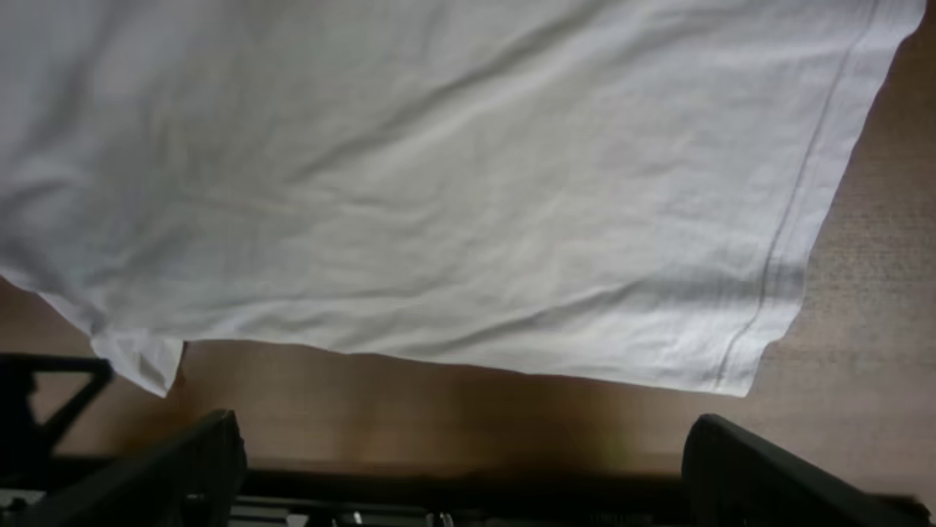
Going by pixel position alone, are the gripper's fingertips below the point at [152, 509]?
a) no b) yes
a
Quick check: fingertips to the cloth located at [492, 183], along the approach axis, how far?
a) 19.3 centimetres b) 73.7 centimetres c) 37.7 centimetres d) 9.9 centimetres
a
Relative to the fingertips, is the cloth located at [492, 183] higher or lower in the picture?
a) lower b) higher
b
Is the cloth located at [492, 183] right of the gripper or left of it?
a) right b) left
a
